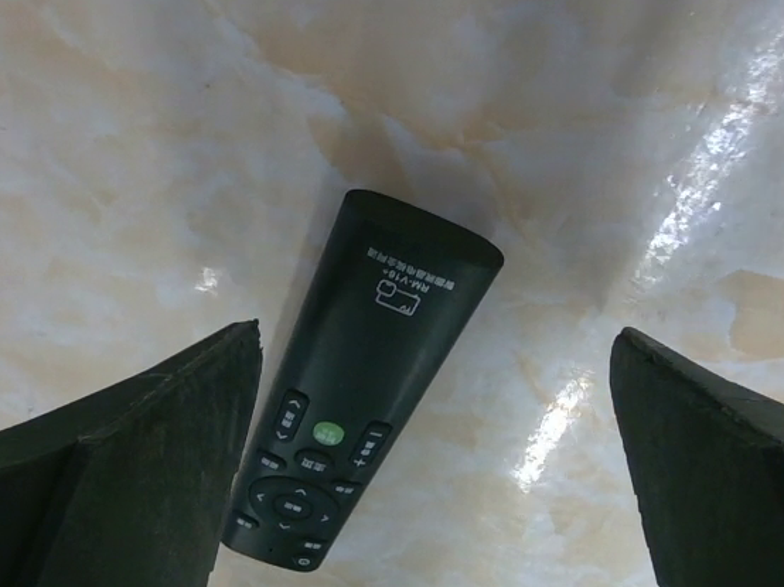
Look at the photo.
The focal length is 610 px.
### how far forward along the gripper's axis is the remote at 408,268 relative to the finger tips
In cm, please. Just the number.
0.8

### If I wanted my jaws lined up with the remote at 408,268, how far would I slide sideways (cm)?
0.5 left

